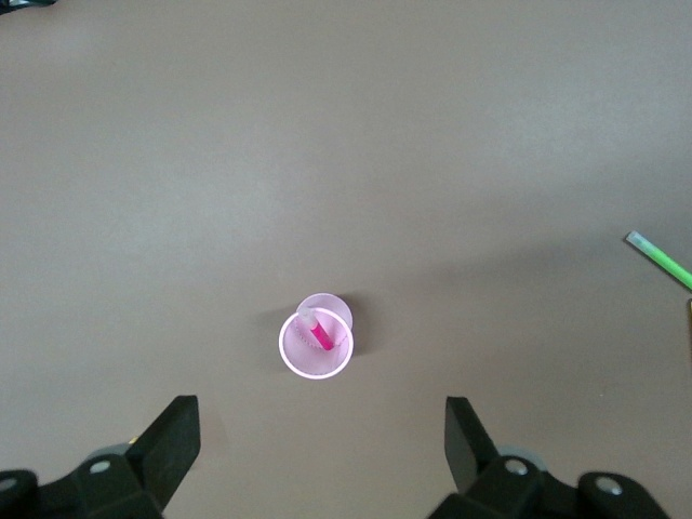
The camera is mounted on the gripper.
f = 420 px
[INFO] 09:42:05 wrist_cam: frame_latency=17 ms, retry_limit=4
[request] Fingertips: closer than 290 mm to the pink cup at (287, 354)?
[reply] No
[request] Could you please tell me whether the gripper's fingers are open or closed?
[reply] They are open.
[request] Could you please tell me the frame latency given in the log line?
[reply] The frame latency given in the log line is 17 ms.
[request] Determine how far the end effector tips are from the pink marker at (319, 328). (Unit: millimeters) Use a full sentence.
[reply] The distance separating the pink marker at (319, 328) from the fingertips is 367 mm.
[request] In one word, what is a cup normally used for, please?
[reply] Drinking
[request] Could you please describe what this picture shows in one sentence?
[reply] A pale pink cup with a bright pink and white object inside stands on a plain greyish surface, with two black gripper fingers at the bottom edge and part of a green stick-like object at the right.
